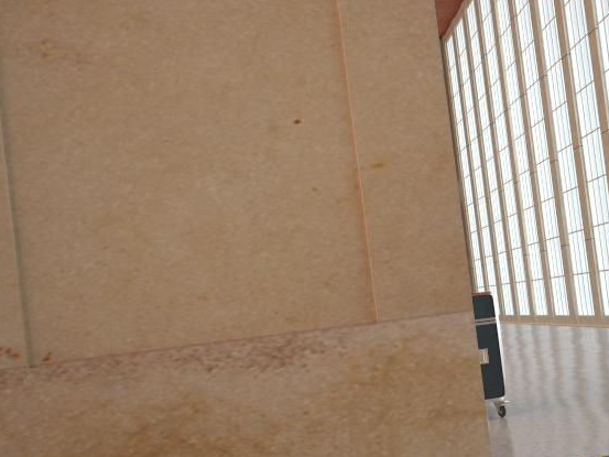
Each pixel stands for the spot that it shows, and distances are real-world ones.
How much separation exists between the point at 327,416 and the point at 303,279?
781 mm

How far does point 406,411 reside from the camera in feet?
17.7

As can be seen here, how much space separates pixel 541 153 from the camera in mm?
41826

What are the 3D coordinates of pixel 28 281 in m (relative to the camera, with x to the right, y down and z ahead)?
(-1.51, 0.29, 5.46)

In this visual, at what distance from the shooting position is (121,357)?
17.7 ft

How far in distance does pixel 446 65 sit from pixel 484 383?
5049cm

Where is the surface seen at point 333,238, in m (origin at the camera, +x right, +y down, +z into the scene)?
(0.16, 0.06, 5.51)

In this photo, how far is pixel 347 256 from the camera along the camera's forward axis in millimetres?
5500

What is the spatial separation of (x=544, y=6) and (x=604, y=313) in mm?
12698

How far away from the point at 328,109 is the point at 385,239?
0.81 metres

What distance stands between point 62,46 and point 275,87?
1197 mm

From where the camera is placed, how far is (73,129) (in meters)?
5.54

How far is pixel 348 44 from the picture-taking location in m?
5.58

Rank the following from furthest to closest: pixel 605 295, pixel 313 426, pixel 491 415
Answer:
1. pixel 605 295
2. pixel 491 415
3. pixel 313 426

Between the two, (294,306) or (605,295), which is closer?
(294,306)

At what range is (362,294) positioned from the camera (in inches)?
216

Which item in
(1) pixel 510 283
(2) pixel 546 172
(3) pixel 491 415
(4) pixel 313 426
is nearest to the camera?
(4) pixel 313 426

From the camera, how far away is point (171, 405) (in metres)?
5.38

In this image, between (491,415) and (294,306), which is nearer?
(294,306)

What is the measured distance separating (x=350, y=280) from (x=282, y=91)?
44.5 inches

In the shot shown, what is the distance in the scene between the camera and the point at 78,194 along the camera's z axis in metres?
5.50

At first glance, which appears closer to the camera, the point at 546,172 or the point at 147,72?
the point at 147,72

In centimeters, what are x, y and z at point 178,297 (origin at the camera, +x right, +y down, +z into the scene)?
(-69, 39, 546)
